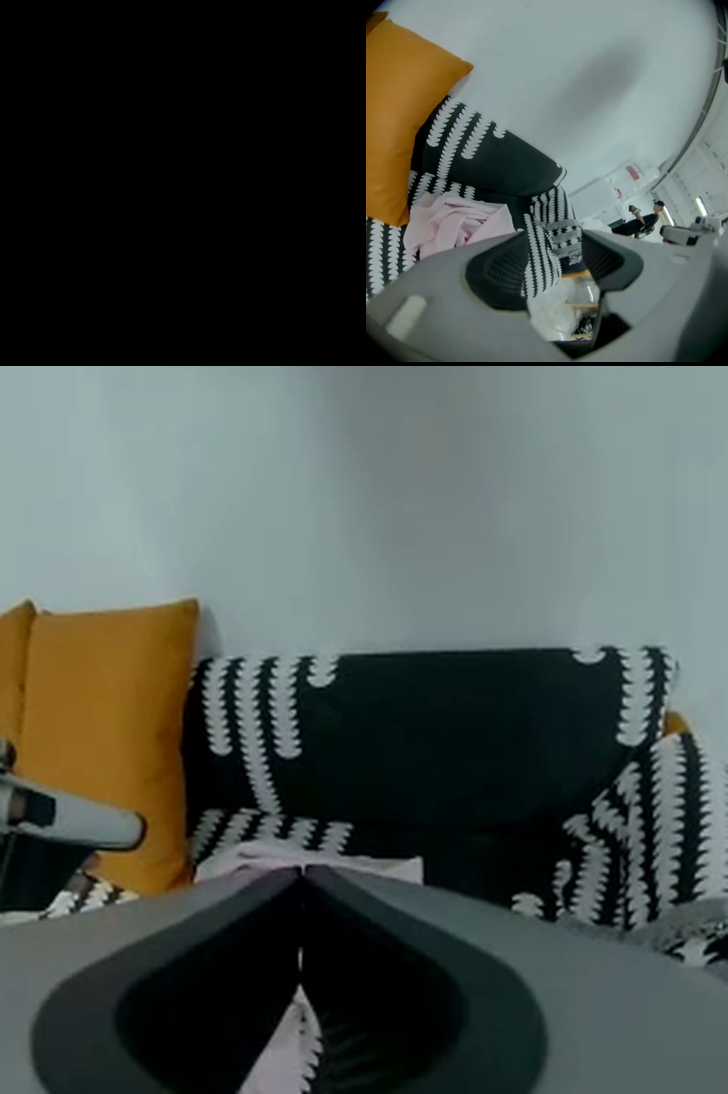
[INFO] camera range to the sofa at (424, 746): 66.9cm.
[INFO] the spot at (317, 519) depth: 52.9cm.
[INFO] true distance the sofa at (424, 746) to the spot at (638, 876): 36.8cm.
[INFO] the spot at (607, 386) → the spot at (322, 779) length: 69.7cm.
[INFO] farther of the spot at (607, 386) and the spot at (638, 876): The spot at (638, 876).
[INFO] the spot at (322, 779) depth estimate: 73.1cm.
